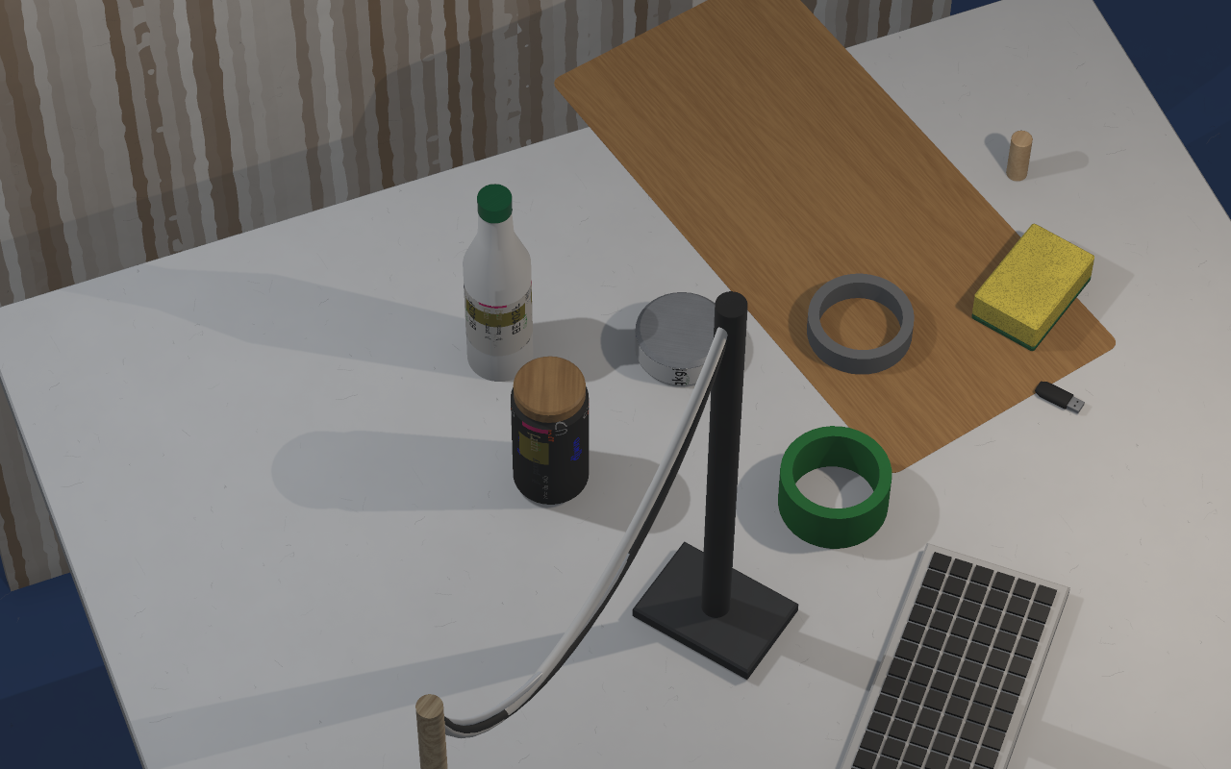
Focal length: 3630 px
From the lens, the cylinder at 1018,156 is about 337 cm away.
Relative to the camera, the USB stick at 1059,396 sits at a depth of 325 cm.
The camera depth at the jar at 550,431 is 309 cm.
The z-distance from the camera to the surface at 127,462 is 322 cm.
